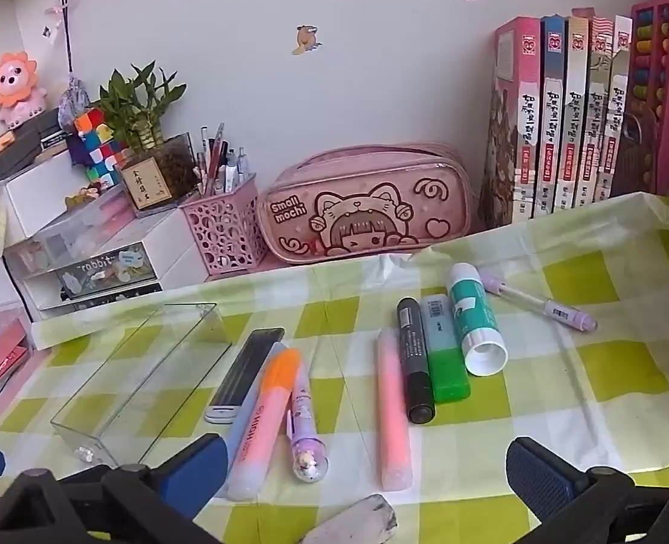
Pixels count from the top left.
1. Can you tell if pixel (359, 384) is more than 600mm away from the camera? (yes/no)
No.
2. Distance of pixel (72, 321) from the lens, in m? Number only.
0.472
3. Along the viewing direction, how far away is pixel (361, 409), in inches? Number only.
11.6
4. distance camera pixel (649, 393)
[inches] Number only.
8.9
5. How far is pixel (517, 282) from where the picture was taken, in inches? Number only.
14.8
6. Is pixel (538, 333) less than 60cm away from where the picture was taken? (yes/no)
Yes.
